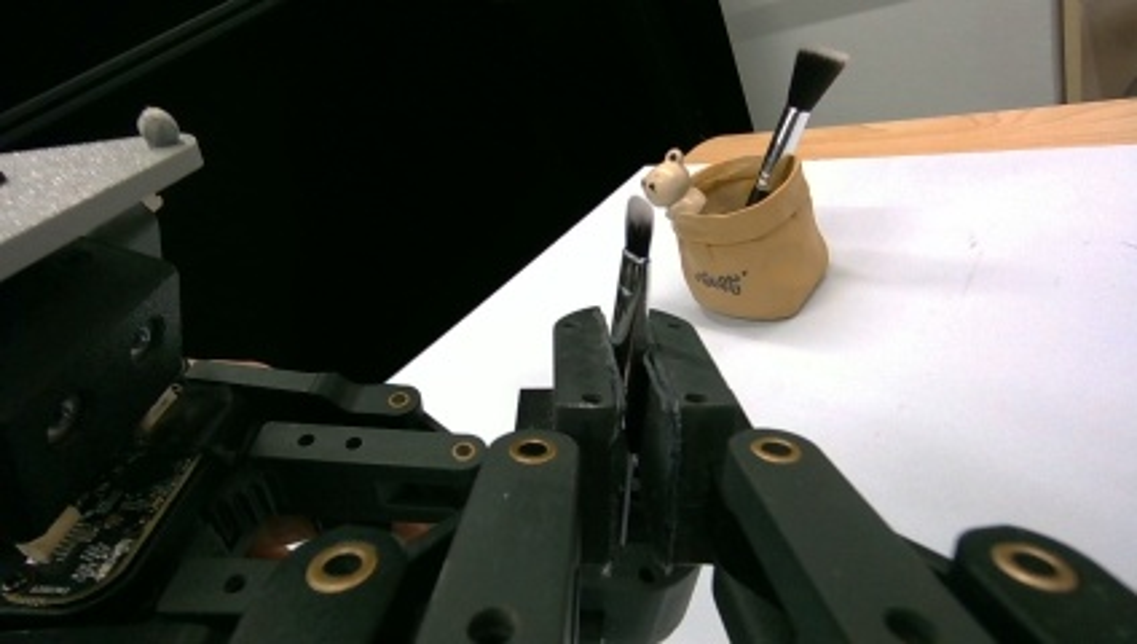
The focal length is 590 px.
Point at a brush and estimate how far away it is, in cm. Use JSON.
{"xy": [819, 63], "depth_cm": 29.1}
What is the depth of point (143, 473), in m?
0.104
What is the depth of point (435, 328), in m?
1.260
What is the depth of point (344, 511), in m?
0.124
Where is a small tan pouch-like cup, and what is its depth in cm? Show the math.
Pixel: (752, 248)
Endpoints: (683, 260), (814, 222)
Size in the image = √((814 - 683)² + (260 - 222)²) = 136 px
True size ≈ 7.5 cm
Distance = focal length · true size / size in the image = 590 · 7.5 / 136 = 32.5 cm
